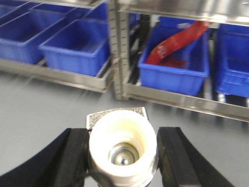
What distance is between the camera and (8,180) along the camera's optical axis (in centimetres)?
7.2

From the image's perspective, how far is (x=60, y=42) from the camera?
4.458 feet

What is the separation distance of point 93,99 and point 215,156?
83.3 cm

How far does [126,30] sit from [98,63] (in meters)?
0.290

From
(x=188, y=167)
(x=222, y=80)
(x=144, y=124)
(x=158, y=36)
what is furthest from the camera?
(x=158, y=36)

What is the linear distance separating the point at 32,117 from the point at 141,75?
773mm

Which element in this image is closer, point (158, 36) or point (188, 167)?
point (188, 167)

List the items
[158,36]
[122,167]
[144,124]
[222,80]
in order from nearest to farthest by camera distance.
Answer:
1. [122,167]
2. [144,124]
3. [222,80]
4. [158,36]

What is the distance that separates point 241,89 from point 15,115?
1411 mm

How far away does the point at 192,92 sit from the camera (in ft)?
4.038

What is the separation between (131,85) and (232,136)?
0.667m

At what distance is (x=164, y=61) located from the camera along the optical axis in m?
1.399

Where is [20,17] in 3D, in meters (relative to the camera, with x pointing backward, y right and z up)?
(-1.518, -0.780, 0.525)

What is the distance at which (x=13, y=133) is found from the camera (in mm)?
1192

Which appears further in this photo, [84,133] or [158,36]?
[158,36]

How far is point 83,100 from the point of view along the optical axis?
136.6cm

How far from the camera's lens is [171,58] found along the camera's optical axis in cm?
140.8

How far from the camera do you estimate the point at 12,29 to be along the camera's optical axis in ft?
4.814

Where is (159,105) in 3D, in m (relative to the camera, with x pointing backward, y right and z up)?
(-1.342, 0.278, -0.143)

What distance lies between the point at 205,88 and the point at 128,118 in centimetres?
119.5

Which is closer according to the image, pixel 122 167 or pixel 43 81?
pixel 122 167

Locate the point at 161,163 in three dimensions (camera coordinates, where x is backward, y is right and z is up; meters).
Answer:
(-0.111, 0.024, -0.045)

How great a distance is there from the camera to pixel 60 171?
90 mm
